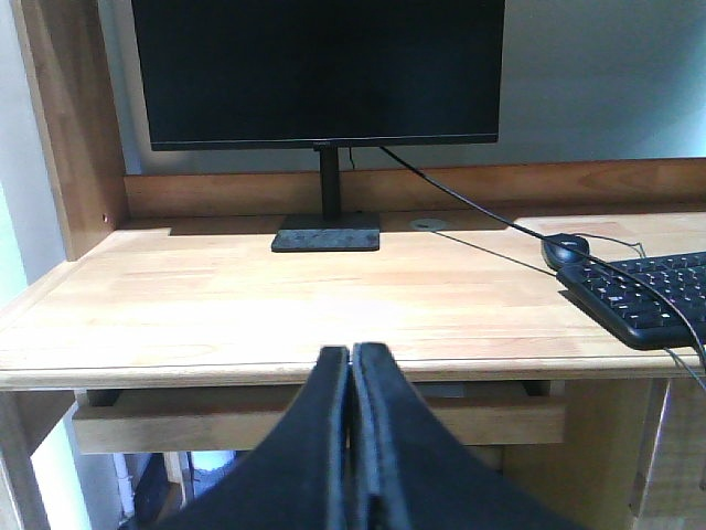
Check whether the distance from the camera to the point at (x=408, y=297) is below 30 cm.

no

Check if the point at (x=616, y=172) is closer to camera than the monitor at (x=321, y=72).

no

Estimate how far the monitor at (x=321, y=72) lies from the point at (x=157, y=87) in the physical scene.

25.8 cm

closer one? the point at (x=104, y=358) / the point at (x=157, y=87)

the point at (x=104, y=358)

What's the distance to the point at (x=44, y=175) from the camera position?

81.7 cm

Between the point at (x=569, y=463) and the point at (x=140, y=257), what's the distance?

71.0 cm

